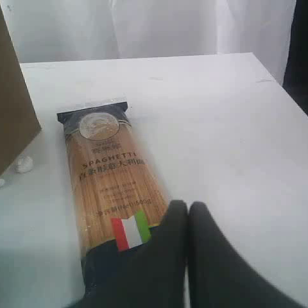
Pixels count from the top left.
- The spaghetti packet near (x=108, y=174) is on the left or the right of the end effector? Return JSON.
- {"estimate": "left"}
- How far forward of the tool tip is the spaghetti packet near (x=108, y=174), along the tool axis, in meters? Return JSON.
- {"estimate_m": 0.207}
